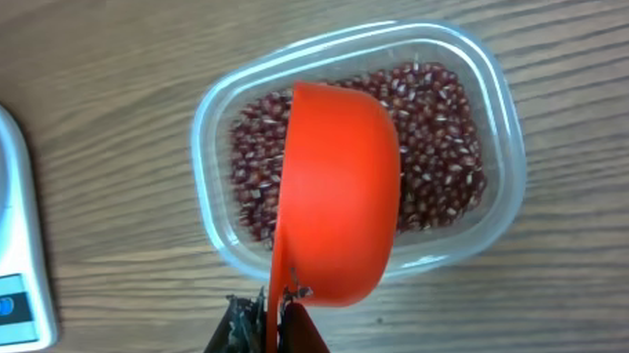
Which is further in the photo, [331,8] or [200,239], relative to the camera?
[200,239]

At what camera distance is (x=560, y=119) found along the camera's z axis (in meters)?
0.264

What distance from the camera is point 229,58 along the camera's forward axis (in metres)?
0.311

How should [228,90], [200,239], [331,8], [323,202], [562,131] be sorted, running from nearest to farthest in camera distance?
[323,202] < [228,90] < [562,131] < [331,8] < [200,239]

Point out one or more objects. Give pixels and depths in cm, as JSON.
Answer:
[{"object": "orange scoop", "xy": [341, 192], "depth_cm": 10.3}]

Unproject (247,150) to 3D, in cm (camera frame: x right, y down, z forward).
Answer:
(-3.8, -1.5, 25.3)

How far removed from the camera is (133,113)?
330 millimetres

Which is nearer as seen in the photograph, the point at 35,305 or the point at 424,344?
the point at 424,344

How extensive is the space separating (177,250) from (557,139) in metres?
0.256

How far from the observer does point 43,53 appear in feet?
1.147

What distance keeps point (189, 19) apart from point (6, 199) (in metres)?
0.198

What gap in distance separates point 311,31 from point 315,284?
0.226 meters

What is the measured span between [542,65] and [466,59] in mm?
82

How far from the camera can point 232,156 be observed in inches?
9.98

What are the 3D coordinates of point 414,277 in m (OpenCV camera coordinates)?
(0.061, 0.062, 0.282)

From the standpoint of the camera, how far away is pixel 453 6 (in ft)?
0.906

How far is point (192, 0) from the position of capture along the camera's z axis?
31.8cm

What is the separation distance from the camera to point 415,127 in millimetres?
248
